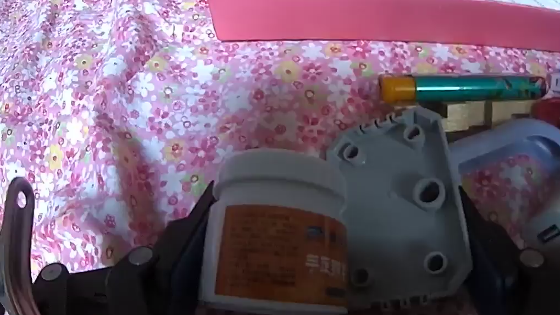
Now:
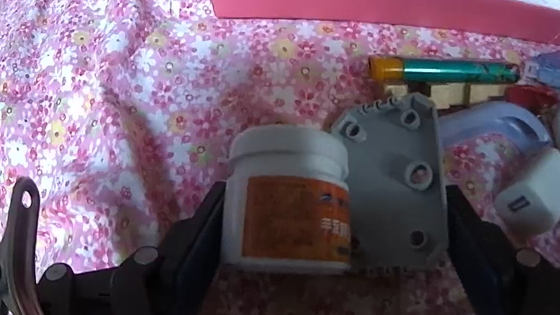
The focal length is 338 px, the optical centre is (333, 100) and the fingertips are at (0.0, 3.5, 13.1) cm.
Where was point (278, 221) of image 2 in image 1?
[256, 256]
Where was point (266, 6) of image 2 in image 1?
[268, 25]
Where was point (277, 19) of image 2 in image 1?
[282, 41]
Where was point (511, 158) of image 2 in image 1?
[540, 182]
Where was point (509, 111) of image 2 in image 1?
[536, 129]
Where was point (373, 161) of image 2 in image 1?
[376, 184]
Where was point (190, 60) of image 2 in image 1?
[191, 85]
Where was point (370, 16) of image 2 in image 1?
[380, 32]
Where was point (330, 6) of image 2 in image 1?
[335, 22]
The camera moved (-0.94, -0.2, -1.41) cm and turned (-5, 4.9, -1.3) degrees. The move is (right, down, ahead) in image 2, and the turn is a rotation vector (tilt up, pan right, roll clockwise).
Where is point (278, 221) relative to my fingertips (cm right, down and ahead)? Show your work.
In image 1: (256, 256)
Lens distortion: noticeable, but triangulation still works here
With the camera's turn undone = (256, 256) rotated by (5, -4.9, 1.3) degrees = (225, 223)
Parallax in x = 225 - 278 = -53 px
Pixels from centre = 225 - 333 = -108 px
Depth = (focal length * move right - pixels from centre * move ahead) / parallax = (338 * (-0.94) - (-108) * (-1.41)) / (-53) = (-317.72 - 152.28) / (-53) = -470 / (-53) = 8.9 cm
Right of the camera ~ -1.5 cm
Down from the camera ~ 3.4 cm
Offset = (right, down, depth) - fingertips = (-1.5, 3.4, 8.9) - (0.0, 3.5, 13.1) = (-1.5, -0.1, -4.2) cm
Between the fingers? maybe
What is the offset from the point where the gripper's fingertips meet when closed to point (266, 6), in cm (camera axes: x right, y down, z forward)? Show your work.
In image 1: (268, 25)
Lens distortion: small
With the camera's turn undone = (268, 25) rotated by (5, -4.9, 1.3) degrees = (238, -10)
Parallax in x = 238 - 266 = -28 px
Pixels from centre = 238 - 333 = -95 px
Depth = (focal length * move right - pixels from centre * move ahead) / parallax = (338 * (-0.94) - (-95) * (-1.41)) / (-28) = (-317.72 - 133.95) / (-28) = -451.67 / (-28) = 16.1 cm
Right of the camera ~ -3.3 cm
Down from the camera ~ -4.7 cm
Offset = (right, down, depth) - fingertips = (-3.3, -4.7, 16.1) - (0.0, 3.5, 13.1) = (-3.3, -8.2, 3.0) cm
Between the fingers? no
